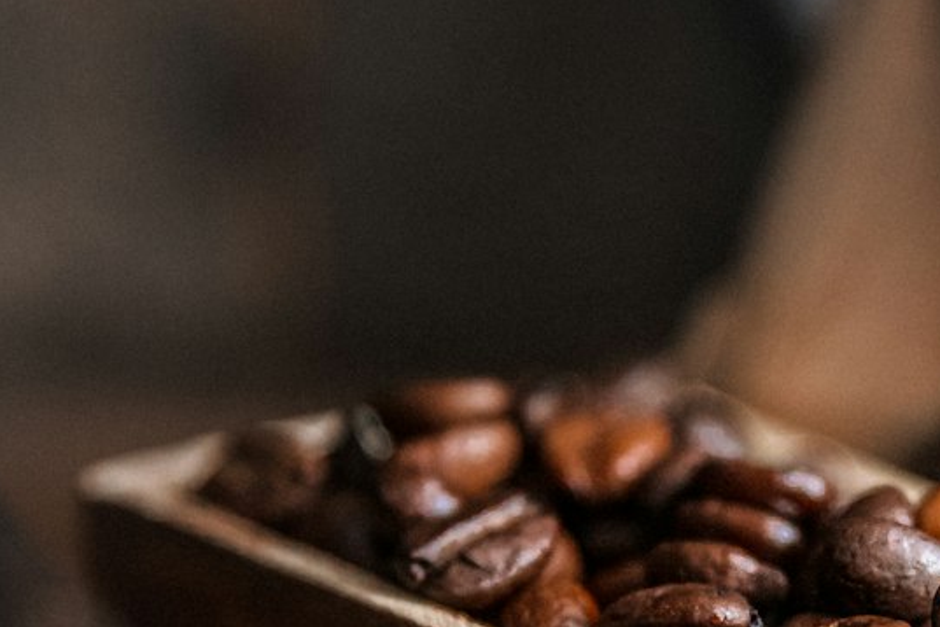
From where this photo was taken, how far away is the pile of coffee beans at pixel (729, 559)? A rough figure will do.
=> ~26 centimetres
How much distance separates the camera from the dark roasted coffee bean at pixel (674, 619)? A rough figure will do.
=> ~26 centimetres
